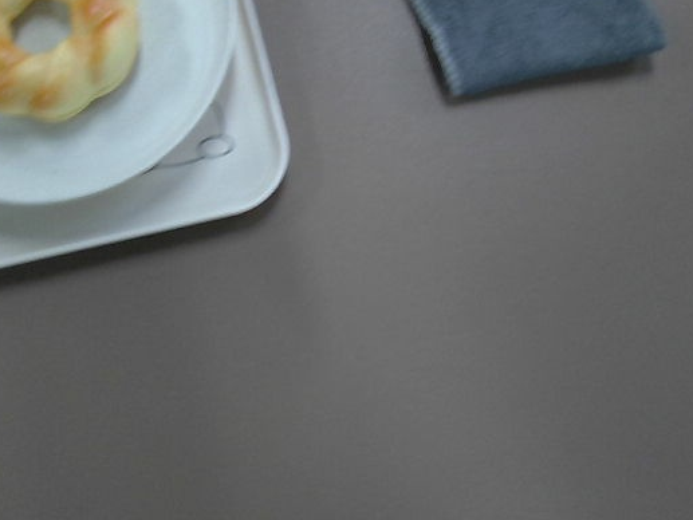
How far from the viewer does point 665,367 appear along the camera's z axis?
0.334 metres

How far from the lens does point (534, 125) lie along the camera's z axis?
1.147 feet

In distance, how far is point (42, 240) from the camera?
32.0 centimetres

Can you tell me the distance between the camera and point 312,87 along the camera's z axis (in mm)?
346

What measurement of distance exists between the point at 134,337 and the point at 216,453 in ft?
0.242

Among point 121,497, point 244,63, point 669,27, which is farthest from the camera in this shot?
point 669,27

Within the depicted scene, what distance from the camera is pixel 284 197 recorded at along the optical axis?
1.106 ft

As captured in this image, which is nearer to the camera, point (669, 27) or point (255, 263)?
point (255, 263)

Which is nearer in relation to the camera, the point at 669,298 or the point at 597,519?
the point at 597,519

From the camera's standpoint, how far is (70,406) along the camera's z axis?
1.037 feet

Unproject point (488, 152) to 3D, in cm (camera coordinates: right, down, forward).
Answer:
(7.9, -6.0, 34.7)

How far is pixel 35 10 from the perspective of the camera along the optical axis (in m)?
0.323

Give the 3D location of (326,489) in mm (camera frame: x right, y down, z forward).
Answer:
(-10, 117, 316)

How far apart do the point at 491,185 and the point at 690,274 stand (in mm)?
121

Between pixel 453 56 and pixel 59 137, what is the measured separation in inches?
8.33

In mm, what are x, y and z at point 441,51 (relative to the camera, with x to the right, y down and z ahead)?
(52, -115, 340)

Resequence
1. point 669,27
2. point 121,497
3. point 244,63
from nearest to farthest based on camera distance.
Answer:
point 121,497, point 244,63, point 669,27

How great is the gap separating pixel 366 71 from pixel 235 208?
10.8 centimetres

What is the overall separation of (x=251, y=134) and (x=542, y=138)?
16.2cm

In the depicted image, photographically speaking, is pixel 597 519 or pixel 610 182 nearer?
pixel 597 519

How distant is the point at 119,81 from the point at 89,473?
0.655 ft

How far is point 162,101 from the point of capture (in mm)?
321

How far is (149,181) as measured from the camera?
327 millimetres
